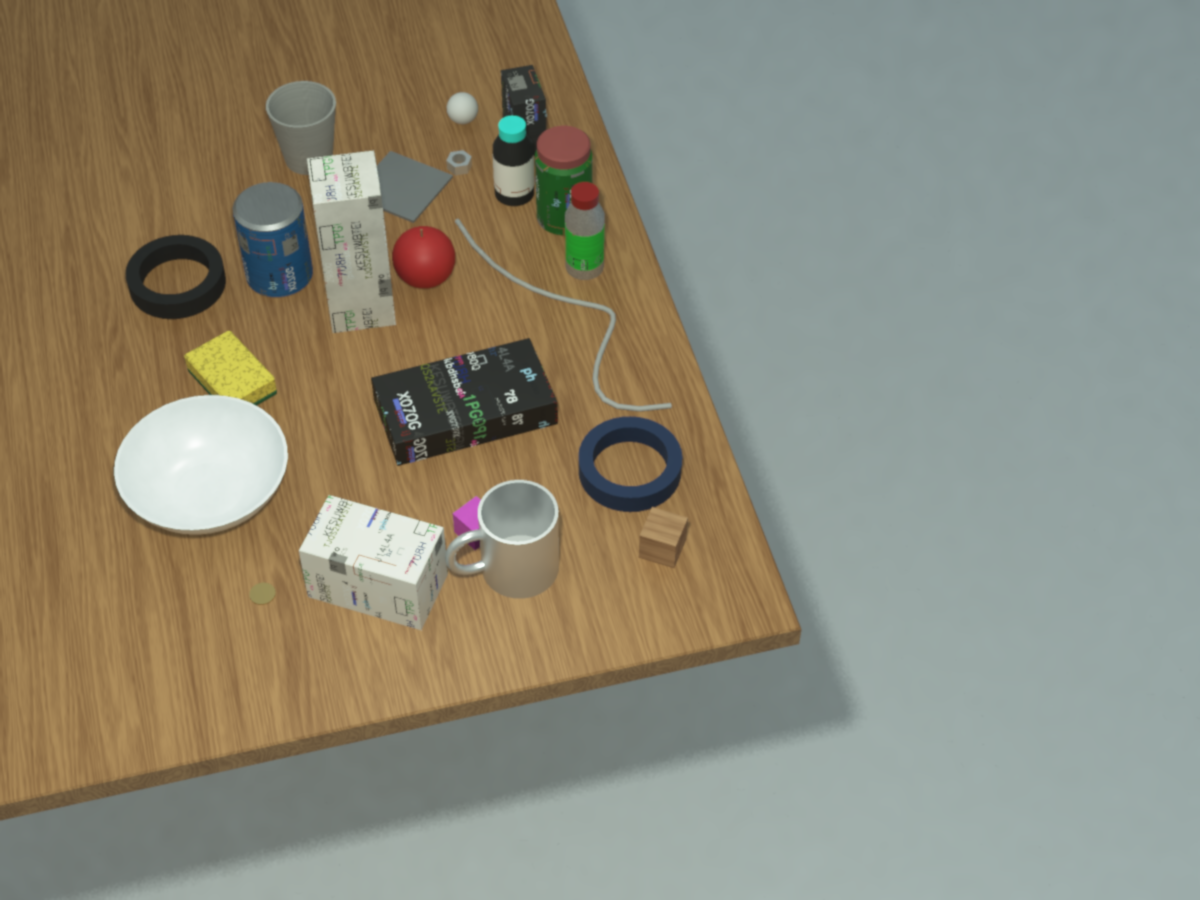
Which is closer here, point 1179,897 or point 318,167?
point 318,167

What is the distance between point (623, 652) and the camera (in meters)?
1.805

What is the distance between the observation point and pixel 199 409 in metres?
1.937

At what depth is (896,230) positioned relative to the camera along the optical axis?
10.840ft

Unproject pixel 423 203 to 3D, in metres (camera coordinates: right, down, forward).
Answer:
(-0.202, -0.282, 2.177)

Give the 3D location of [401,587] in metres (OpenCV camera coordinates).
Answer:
(-0.184, 0.128, 1.770)

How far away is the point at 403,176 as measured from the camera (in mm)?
2204

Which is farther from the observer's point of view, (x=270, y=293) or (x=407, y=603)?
(x=270, y=293)

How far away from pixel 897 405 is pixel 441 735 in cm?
92.7

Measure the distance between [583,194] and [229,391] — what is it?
42.7 cm

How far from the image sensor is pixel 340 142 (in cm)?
224.5

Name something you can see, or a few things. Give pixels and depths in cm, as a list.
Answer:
- cup (303, 122): 222.1 cm
- nut (457, 166): 220.1 cm

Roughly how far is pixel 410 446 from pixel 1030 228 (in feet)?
5.631

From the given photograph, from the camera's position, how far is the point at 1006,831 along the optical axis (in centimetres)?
258.5

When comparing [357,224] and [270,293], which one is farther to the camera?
[270,293]

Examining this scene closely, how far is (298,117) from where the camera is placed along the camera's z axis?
2.215m

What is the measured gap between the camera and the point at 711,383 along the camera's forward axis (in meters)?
3.082

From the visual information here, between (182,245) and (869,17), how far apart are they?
193.9cm
